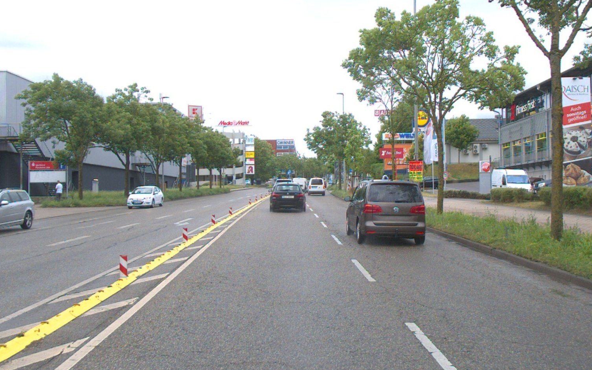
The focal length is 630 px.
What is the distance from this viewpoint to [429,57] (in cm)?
2199

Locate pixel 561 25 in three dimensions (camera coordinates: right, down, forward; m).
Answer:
(5.67, -3.26, 13.49)

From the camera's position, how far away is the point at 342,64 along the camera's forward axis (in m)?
23.9

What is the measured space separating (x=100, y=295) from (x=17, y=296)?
1.53m

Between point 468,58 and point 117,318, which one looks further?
point 468,58

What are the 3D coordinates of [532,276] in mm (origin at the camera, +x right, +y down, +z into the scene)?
(4104, 1514, 10966)

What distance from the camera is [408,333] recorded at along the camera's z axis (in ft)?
22.0

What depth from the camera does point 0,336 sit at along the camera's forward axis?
6.57 metres

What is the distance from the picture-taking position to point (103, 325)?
23.4ft

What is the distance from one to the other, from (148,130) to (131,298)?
1768 inches

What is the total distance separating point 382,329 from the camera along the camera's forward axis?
6.90m

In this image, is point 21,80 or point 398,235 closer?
point 398,235

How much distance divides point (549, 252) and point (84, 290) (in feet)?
28.1

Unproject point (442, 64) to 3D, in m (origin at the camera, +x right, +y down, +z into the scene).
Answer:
(5.07, -3.99, 21.88)

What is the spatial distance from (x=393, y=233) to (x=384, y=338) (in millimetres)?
8779

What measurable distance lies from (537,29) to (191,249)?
9.37 meters

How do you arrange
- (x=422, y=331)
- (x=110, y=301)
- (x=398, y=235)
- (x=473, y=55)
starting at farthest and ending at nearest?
(x=473, y=55)
(x=398, y=235)
(x=110, y=301)
(x=422, y=331)

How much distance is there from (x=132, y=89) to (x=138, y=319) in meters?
50.5

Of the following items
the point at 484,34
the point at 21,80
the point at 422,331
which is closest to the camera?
the point at 422,331

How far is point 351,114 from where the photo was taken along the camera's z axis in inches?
2443

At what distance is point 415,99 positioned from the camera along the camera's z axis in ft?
86.0

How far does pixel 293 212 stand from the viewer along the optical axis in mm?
31519

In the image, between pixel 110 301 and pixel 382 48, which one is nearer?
pixel 110 301
